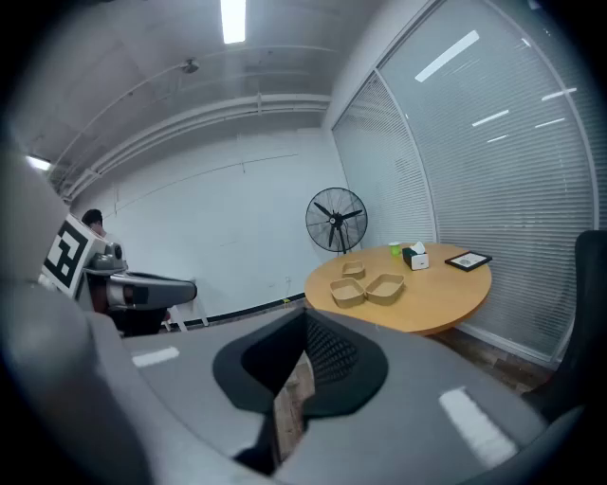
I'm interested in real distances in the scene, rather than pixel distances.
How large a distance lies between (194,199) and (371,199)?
2.272 metres

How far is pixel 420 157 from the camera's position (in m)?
0.812

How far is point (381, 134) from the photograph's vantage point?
106.7 cm

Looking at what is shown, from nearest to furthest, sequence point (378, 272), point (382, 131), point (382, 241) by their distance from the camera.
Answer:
point (378, 272), point (382, 131), point (382, 241)

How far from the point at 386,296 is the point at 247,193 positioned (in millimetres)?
1916

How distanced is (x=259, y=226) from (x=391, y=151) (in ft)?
5.631

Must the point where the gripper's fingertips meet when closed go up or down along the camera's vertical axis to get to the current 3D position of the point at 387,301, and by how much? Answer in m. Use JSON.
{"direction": "down", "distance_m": 0.154}

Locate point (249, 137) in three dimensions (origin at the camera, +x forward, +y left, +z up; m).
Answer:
(1.743, 0.820, 1.488)

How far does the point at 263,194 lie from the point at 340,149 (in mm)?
1250

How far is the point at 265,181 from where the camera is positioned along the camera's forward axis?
72.23 inches

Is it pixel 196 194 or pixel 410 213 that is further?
pixel 196 194

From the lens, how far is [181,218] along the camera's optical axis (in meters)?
1.605

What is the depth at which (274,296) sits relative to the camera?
1.962m

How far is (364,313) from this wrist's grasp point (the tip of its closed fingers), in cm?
42.1

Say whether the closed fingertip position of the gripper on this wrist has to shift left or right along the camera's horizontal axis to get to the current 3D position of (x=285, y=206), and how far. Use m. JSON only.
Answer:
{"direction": "left", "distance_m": 0.271}

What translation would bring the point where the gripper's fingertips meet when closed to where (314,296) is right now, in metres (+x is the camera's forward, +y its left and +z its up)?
(0.509, -0.043, -0.203)

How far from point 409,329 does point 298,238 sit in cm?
174.0

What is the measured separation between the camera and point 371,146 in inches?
49.22

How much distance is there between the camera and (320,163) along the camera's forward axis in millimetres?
1974

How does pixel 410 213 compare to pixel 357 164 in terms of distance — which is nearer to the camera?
pixel 410 213

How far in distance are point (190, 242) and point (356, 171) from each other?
2378mm

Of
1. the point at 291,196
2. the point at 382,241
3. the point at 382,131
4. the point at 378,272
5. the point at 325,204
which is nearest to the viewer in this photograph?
the point at 378,272

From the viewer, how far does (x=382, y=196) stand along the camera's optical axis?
4.387ft

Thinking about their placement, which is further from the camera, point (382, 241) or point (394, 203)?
point (382, 241)

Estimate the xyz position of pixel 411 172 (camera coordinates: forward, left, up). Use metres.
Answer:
(0.943, -0.845, 0.544)

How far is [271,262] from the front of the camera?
6.290 ft

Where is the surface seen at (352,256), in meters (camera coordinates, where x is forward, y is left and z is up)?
(1.083, -0.358, -0.126)
